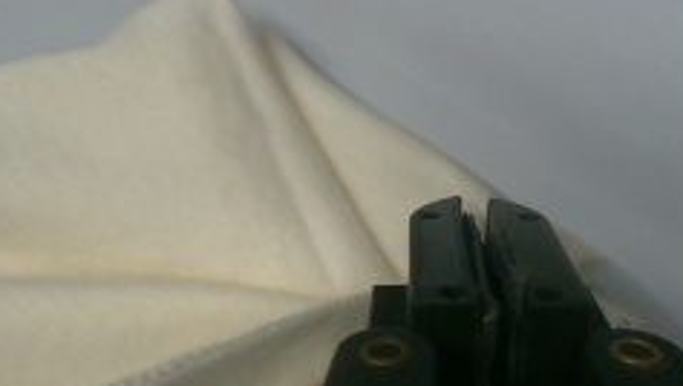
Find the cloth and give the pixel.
(93, 223)
